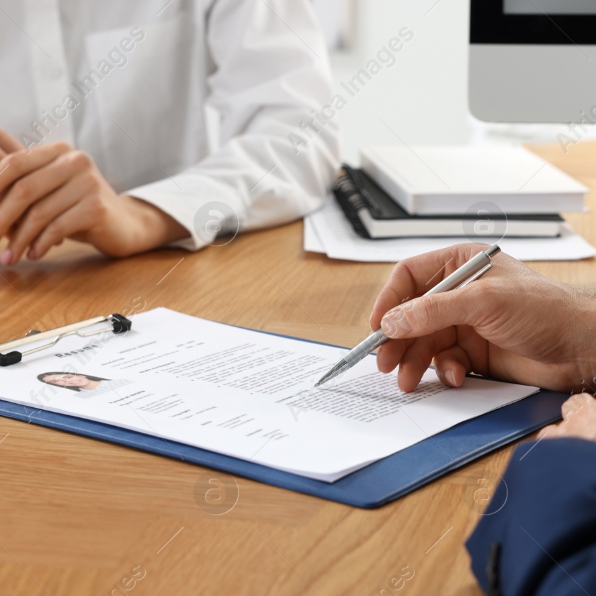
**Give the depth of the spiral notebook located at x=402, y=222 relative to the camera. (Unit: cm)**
I'd say 107.0 cm.

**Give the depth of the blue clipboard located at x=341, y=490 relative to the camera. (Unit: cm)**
I'd say 64.1 cm.

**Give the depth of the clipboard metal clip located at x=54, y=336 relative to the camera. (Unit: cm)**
I'd say 81.6 cm.

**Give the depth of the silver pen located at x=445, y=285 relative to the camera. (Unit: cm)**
I'd say 78.8 cm.

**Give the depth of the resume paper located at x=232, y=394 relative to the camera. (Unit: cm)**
I'd say 73.6 cm.

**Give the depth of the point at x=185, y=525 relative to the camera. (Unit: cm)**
I'd say 61.9 cm.

